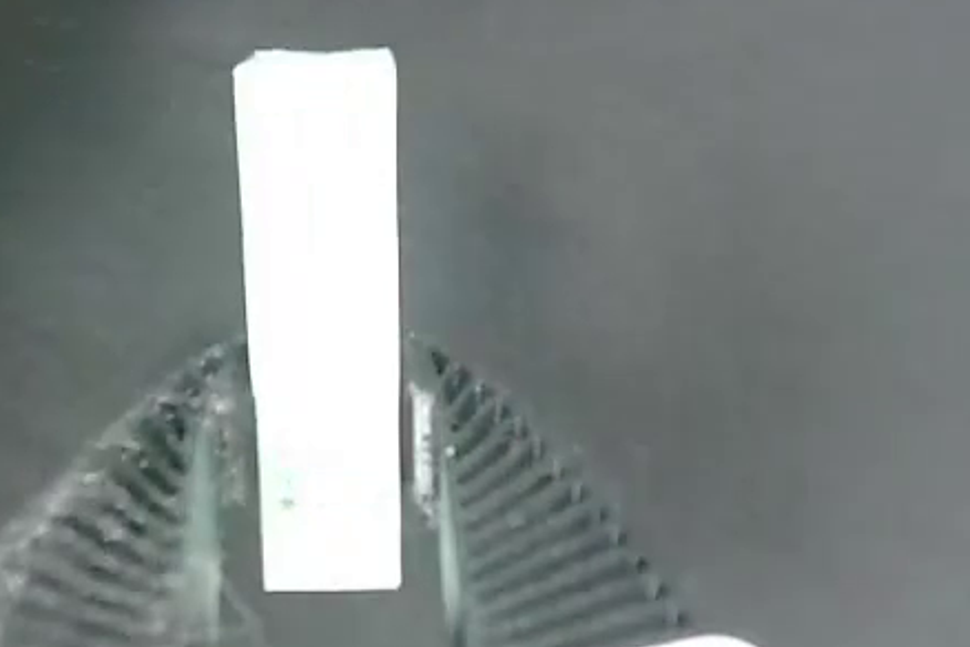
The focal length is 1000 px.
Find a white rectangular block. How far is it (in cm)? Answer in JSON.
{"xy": [317, 156], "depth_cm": 12.0}
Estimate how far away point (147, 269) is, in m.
0.186
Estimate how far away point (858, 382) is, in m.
0.226
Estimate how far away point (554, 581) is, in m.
0.096
